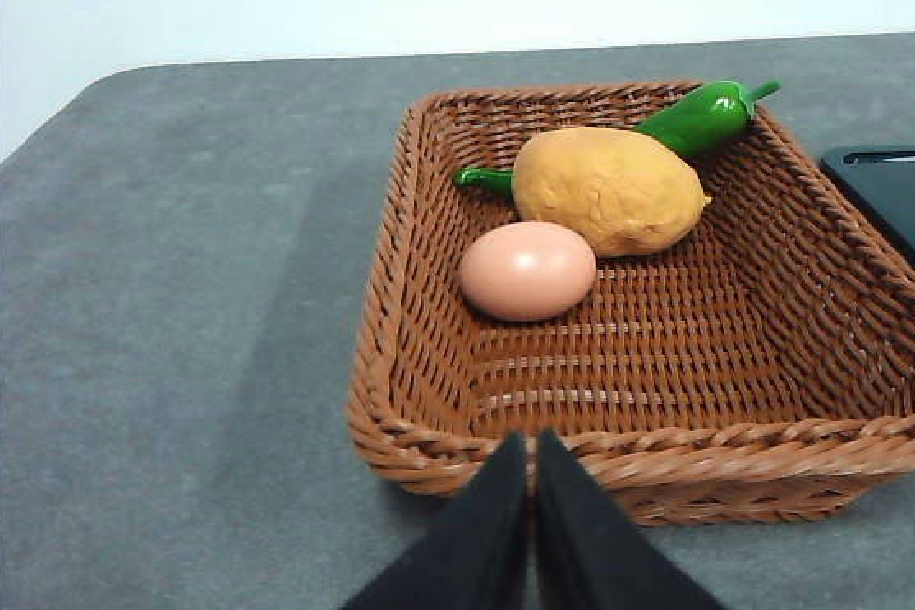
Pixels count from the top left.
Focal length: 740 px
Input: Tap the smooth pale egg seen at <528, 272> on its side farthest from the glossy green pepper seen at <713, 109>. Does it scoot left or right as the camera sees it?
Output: Right
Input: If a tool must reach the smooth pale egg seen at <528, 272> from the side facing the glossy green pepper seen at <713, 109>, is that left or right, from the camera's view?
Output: Right
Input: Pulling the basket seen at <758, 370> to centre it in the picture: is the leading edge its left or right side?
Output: Left
